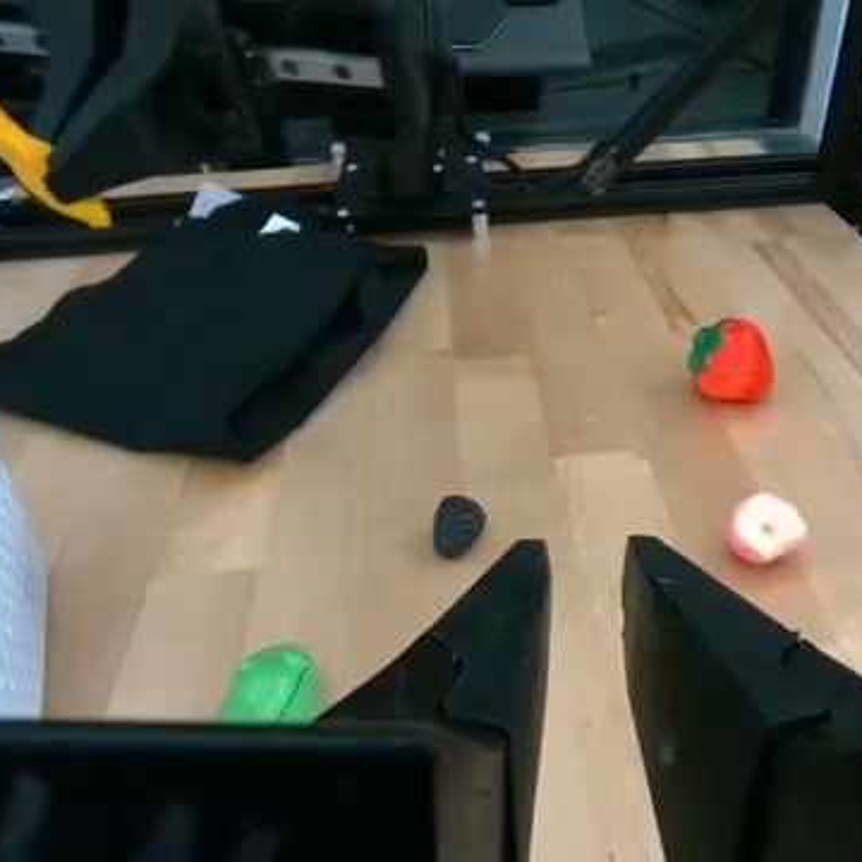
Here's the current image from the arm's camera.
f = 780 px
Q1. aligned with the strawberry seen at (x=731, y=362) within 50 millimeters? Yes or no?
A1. no

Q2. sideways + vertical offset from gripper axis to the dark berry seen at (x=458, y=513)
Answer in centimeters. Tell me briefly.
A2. Move 3.7 centimeters left and 9.3 centimeters down.

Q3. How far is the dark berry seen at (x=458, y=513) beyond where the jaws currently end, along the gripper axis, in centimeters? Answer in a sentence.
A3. The axial distance from the jaws to the dark berry seen at (x=458, y=513) is 21.5 centimeters.

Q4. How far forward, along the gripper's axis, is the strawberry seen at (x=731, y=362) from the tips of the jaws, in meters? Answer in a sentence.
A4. The approach depth from the fingertips to the strawberry seen at (x=731, y=362) is about 0.305 meters.

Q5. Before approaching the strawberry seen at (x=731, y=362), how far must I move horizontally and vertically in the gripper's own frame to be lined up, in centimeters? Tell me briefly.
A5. You'd move 10.3 centimeters right and 4.7 centimeters down.

